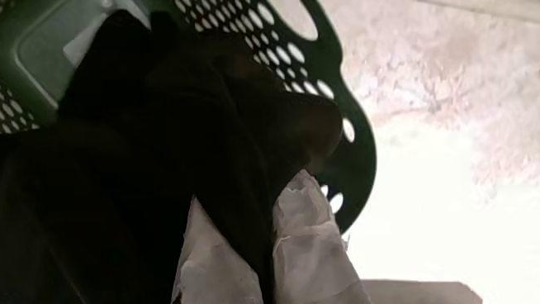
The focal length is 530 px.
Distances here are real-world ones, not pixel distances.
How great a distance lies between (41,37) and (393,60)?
1.499 feet

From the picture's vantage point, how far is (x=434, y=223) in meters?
0.809

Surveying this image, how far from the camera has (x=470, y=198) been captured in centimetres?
81.7

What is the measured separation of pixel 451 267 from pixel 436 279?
0.029 meters

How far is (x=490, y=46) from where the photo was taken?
0.782 m

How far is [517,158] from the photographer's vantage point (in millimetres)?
824

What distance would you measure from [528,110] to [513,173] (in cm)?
9.3

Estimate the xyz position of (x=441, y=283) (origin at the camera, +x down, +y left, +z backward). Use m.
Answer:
(0.199, -0.254, -0.825)

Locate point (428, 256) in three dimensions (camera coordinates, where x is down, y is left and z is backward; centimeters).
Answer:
(15.5, -23.0, -81.3)

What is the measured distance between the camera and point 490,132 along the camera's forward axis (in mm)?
806

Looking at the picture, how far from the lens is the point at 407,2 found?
0.743 metres

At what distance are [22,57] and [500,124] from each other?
655mm

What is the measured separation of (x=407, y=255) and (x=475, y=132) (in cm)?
19.9

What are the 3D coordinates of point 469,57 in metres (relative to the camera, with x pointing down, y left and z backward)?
(-0.127, -0.267, -0.777)

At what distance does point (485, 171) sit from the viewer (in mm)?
816

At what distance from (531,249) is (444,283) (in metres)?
0.147

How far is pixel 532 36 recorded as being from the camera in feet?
2.603

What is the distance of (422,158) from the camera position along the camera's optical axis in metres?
0.788
